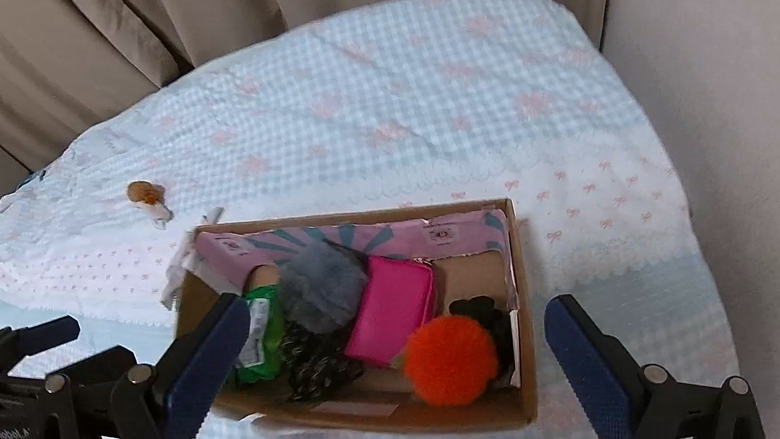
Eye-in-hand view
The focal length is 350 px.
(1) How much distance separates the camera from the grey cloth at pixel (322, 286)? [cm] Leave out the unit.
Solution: 27.6
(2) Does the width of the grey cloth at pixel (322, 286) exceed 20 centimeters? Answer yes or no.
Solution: no
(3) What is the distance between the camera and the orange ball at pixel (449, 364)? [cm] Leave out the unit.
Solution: 22.2
